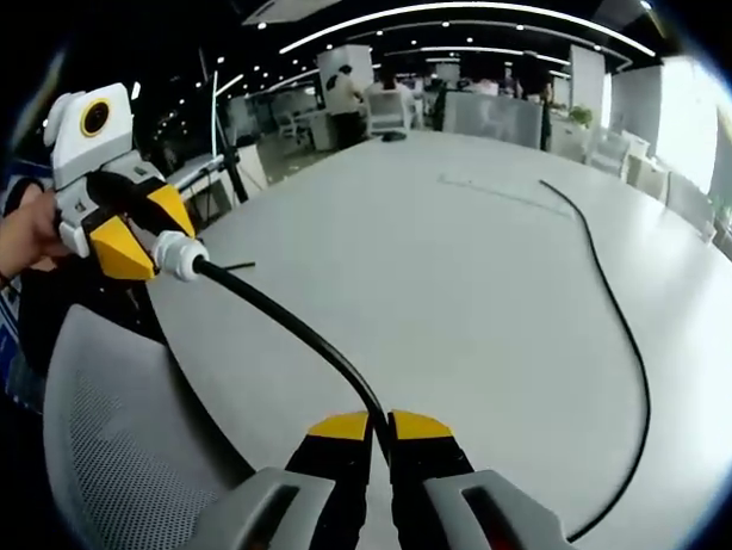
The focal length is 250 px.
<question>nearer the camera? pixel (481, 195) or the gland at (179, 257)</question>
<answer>the gland at (179, 257)</answer>
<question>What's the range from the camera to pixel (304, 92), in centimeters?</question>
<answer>approximately 420.0 centimeters</answer>
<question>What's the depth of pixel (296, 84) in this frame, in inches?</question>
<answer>approximately 160.7 inches</answer>
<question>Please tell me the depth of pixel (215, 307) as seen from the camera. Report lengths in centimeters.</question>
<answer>approximately 31.4 centimeters</answer>
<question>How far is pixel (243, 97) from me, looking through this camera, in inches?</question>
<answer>approximately 156.2 inches</answer>
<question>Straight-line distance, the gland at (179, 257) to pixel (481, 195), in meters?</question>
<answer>approximately 0.499 meters</answer>
